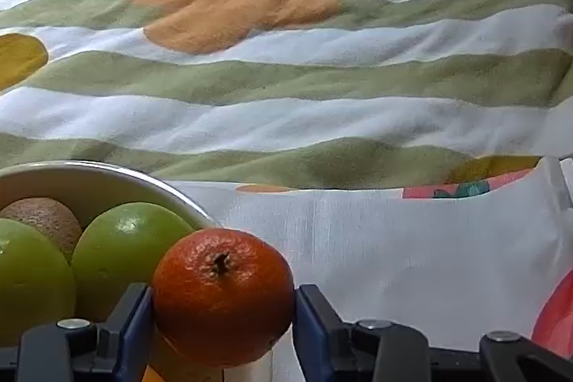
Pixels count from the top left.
### The large orange near [221, 287] — how wide is it in reality? Measure in centimeters.
3.2 centimeters

### Say which is nearer to the lens: the large orange near [221, 287] or the persimmon-printed cloth near [300, 21].
the large orange

